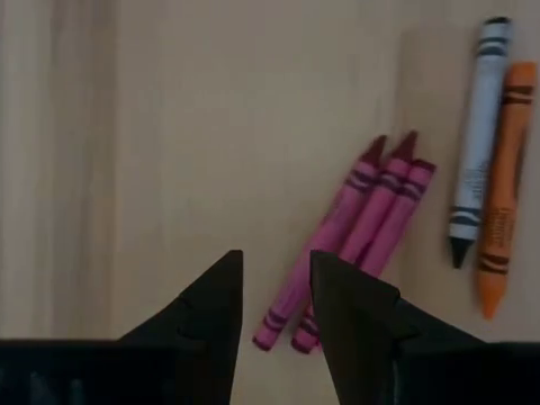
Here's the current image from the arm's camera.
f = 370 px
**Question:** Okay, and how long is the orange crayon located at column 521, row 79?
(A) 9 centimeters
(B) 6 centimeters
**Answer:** (A) 9 centimeters

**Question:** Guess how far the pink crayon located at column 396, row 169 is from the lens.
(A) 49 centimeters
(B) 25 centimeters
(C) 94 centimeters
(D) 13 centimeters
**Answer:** (D) 13 centimeters

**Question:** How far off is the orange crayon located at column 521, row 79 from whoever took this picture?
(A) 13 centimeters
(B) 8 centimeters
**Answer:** (A) 13 centimeters

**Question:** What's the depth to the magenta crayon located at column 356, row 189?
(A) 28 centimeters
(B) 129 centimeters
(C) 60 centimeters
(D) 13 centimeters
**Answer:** (D) 13 centimeters

